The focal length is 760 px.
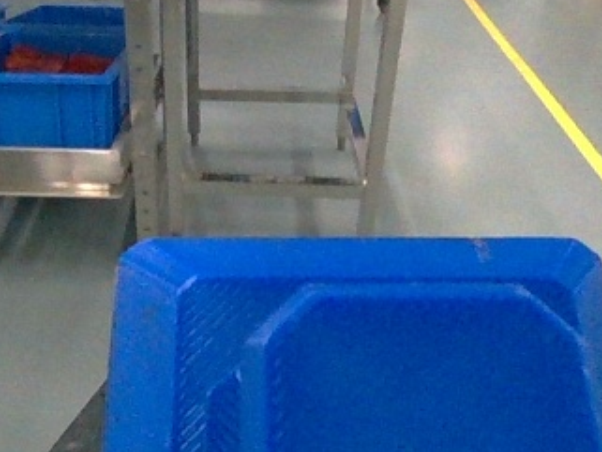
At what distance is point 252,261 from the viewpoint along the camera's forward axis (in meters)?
0.068

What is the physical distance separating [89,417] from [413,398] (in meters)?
0.032

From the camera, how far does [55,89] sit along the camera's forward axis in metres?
1.476

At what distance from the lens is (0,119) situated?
1.496 metres

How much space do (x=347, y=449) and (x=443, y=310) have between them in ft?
0.047

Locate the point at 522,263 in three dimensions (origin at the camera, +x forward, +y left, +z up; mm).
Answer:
(71, -20, -3)

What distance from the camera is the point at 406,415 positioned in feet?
0.213

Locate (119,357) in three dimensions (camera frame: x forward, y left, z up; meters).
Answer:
(0.066, 0.016, -0.012)

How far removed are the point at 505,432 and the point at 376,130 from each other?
1693 mm

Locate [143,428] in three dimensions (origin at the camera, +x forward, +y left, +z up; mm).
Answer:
(64, 13, -17)

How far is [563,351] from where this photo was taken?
6.7 cm

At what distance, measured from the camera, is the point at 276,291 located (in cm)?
6.6

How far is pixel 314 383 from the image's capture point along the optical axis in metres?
0.064

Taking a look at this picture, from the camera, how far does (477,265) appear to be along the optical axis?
0.069 meters

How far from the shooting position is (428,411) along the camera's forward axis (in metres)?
0.065
